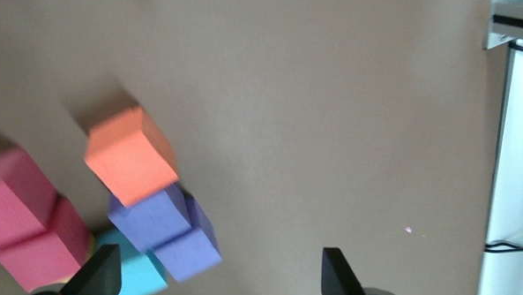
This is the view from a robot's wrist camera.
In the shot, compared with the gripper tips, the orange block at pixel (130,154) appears higher.
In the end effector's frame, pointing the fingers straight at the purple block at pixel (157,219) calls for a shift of 7.8 centimeters left and 3.9 centimeters down.
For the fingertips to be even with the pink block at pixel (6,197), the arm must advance 13.0 centimeters.
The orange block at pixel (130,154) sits 16.9 centimeters from the gripper's fingertips.
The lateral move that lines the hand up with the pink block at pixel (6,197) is 19.6 centimeters left.
